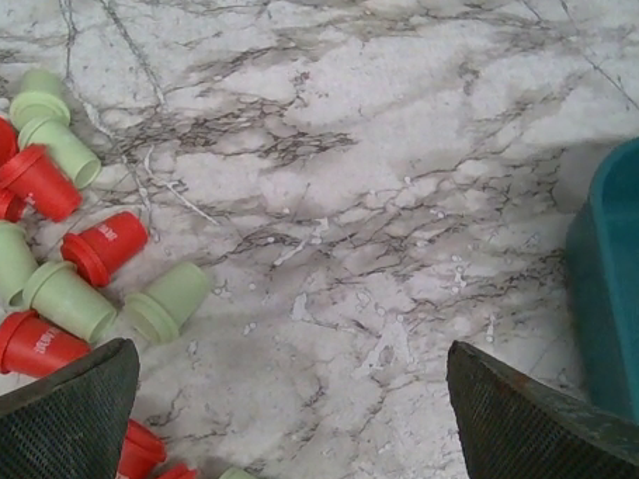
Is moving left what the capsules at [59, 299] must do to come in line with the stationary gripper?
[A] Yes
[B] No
B
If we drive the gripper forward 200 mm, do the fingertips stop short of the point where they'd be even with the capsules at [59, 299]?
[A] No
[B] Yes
A
